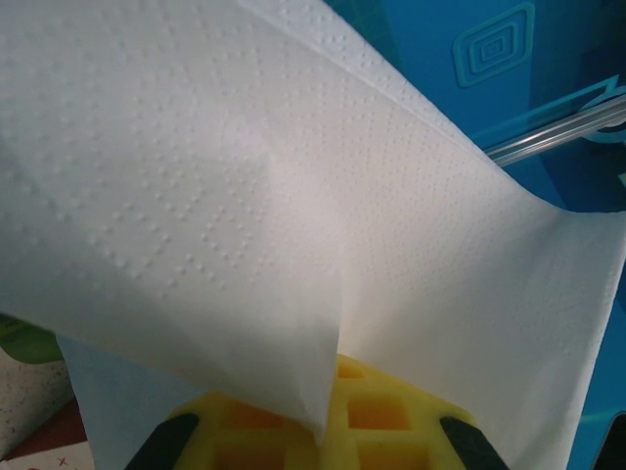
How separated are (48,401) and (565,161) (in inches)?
29.30

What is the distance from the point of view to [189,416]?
6.2 cm

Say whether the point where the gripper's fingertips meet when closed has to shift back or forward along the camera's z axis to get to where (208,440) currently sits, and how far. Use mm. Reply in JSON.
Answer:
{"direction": "back", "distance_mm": 37}

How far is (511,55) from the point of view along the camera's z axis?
48.2 centimetres

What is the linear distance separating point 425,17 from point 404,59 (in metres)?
0.08

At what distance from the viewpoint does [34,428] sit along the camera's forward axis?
329 millimetres

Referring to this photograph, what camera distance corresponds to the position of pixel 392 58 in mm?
565

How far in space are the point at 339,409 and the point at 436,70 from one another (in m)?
0.58

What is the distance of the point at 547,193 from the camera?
612 millimetres

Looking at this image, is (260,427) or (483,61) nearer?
(260,427)

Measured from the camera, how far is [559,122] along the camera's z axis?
1.838ft

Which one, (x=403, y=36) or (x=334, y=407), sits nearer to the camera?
(x=334, y=407)

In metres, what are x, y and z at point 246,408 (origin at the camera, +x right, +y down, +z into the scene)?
(-0.012, 0.032, 0.069)

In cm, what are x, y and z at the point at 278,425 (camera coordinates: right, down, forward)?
(-0.6, 3.3, 6.6)

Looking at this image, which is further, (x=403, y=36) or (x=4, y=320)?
(x=403, y=36)

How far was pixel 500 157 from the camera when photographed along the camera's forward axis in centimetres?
62.8

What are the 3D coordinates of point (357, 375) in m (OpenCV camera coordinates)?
(0.009, 0.029, 0.078)

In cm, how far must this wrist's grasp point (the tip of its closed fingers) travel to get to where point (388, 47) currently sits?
55.9

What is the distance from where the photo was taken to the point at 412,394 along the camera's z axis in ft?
0.23

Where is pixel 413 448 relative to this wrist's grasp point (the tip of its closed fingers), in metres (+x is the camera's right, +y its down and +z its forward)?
(0.014, -0.002, -0.036)

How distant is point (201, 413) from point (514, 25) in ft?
1.80

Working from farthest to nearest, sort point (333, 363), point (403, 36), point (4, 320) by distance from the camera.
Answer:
point (403, 36) > point (4, 320) > point (333, 363)

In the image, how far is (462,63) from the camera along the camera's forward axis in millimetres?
519

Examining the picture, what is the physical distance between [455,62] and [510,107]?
0.356 feet

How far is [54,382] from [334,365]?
1.273ft

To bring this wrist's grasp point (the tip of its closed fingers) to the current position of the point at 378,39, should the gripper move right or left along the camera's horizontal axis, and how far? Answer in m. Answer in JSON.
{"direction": "right", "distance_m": 0.091}

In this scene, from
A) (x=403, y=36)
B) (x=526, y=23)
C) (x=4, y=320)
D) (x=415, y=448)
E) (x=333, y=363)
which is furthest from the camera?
(x=403, y=36)
